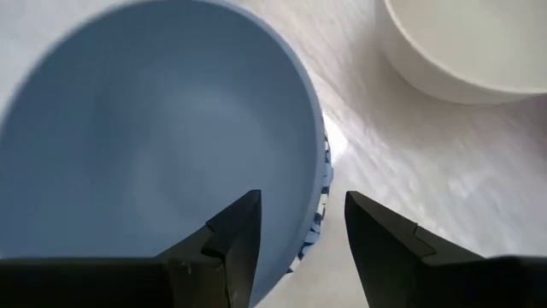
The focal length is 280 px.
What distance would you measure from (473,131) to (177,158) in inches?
9.33

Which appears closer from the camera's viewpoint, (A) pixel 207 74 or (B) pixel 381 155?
(A) pixel 207 74

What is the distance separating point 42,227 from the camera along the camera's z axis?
144 millimetres

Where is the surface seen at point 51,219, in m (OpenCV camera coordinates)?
(-0.120, 0.035, 0.148)

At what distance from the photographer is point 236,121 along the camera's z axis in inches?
7.12

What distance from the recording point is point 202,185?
18.0 cm

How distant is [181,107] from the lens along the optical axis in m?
0.182

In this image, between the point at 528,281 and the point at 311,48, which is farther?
the point at 311,48

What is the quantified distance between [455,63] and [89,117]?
27.8 centimetres

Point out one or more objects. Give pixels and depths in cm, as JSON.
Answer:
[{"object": "blue bowl", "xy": [162, 136], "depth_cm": 18.4}]

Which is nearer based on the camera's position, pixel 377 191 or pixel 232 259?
pixel 232 259

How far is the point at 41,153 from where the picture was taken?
0.489ft

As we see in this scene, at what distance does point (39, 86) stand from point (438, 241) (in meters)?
0.184

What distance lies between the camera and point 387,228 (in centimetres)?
7.1

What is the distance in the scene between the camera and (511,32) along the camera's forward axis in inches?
8.86

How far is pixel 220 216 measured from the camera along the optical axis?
3.18 inches

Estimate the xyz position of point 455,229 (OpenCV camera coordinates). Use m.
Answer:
(0.138, 0.058, 0.212)

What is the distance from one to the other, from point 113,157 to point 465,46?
291 mm
